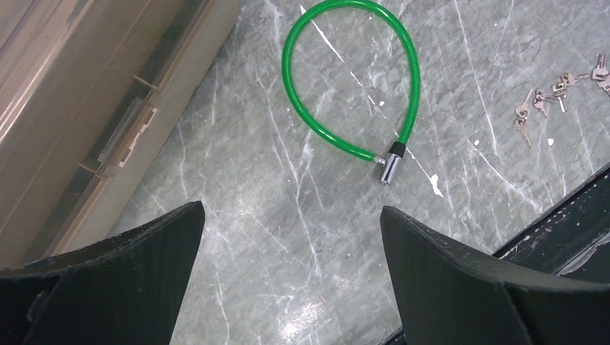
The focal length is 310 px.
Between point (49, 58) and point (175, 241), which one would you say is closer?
point (175, 241)

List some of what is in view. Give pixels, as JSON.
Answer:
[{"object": "green cable lock", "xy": [349, 79]}]

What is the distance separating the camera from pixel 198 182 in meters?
0.412

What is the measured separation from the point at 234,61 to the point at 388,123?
22.7 cm

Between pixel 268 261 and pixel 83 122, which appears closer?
pixel 83 122

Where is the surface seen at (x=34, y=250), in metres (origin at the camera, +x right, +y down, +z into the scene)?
(-0.258, 0.073, 0.293)

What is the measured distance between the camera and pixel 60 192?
11.47 inches

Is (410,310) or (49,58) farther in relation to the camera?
(49,58)

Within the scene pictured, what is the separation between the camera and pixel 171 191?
0.410m

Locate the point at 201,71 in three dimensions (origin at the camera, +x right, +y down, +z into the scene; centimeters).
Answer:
(-13.0, -13.0, 39.0)

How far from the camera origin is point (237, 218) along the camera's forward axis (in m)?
0.411

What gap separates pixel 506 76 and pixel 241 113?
1.228ft

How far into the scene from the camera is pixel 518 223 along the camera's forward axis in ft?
1.390

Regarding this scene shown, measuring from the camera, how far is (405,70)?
1.409 feet

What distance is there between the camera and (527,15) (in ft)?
1.444

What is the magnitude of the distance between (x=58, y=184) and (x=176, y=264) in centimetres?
24.2

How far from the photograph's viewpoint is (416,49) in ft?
1.416

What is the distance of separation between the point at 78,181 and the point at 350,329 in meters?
0.360
